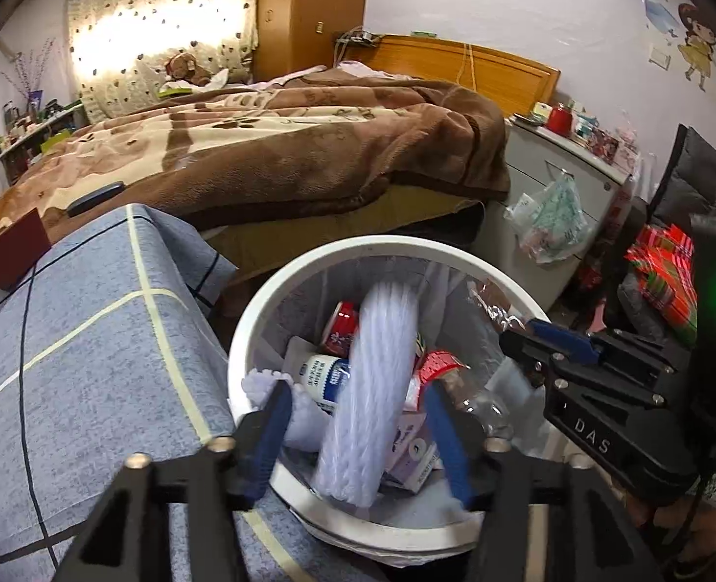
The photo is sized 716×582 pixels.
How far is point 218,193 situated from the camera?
1.531ft

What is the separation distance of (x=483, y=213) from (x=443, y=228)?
0.510 feet

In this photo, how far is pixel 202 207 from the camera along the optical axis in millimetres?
457

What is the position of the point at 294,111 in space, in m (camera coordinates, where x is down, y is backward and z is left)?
(-0.578, -0.832, 0.202)

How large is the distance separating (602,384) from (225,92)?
1.729 meters

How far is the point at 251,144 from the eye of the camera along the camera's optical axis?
0.527 meters

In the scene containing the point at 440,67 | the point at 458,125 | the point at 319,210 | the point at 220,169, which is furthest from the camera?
the point at 440,67

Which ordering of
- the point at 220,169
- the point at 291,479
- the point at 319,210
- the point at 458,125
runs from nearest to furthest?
the point at 291,479 → the point at 220,169 → the point at 319,210 → the point at 458,125

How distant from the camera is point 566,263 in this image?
76.7 cm

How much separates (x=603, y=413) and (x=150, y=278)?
12.24 inches

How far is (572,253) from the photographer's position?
2.385 ft

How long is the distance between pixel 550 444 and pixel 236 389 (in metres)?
0.196

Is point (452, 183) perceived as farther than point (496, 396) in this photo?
Yes

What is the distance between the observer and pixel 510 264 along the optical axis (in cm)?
94.9

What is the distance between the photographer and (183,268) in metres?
0.370

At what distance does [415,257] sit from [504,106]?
1190 millimetres

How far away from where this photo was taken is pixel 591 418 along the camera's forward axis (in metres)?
0.080

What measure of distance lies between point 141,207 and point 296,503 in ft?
1.236

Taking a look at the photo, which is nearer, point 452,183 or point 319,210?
point 319,210

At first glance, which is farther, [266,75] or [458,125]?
[266,75]

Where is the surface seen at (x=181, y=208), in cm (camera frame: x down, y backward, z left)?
(-14.3, -43.2, 29.6)

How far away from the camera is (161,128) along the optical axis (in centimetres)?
71.8

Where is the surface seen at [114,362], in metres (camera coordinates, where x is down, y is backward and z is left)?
(0.047, -0.153, 0.169)
